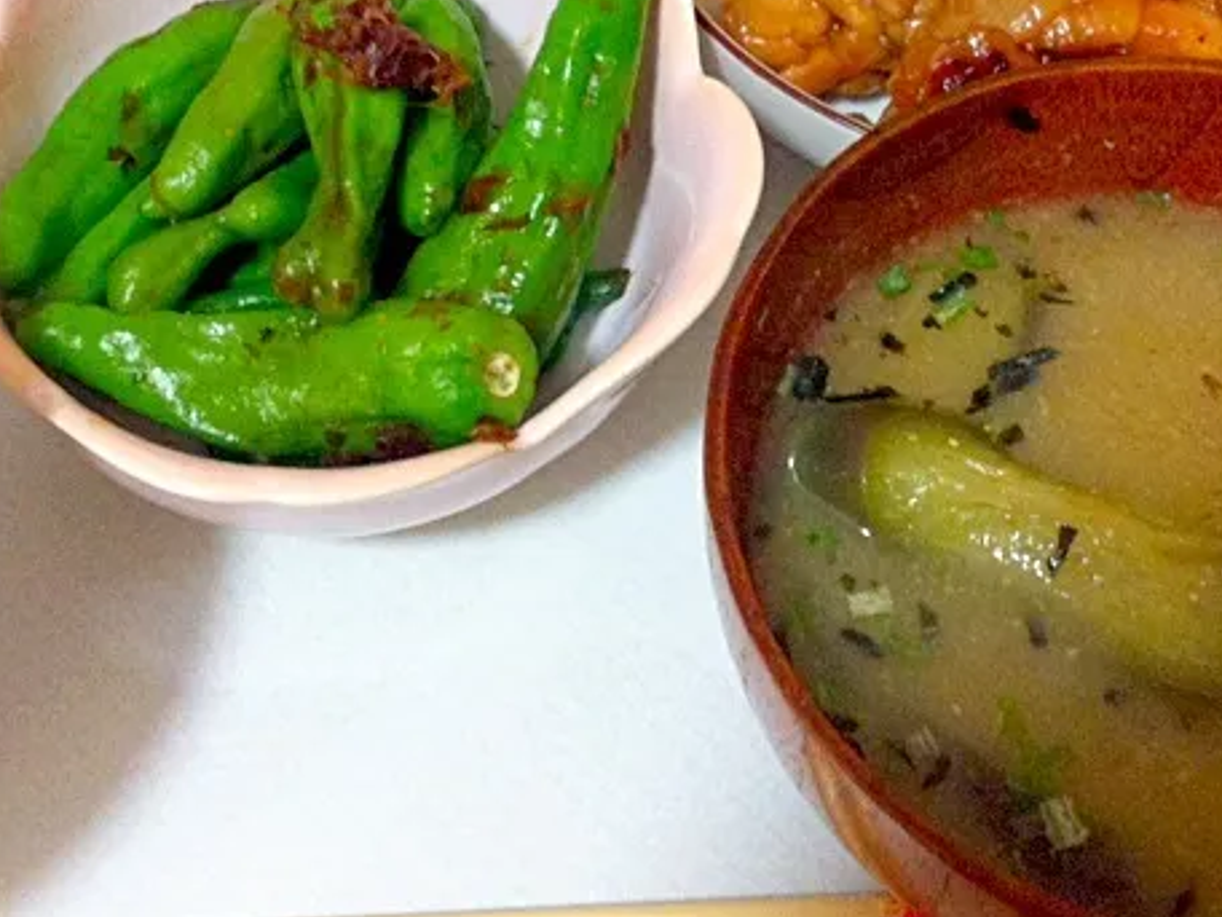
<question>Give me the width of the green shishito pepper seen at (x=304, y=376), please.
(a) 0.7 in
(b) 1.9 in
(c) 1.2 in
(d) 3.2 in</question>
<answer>(a) 0.7 in</answer>
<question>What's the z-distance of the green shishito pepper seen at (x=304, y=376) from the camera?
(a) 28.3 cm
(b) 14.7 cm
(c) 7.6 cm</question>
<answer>(a) 28.3 cm</answer>
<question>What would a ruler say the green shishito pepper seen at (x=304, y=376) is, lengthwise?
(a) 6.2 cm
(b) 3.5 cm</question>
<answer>(a) 6.2 cm</answer>
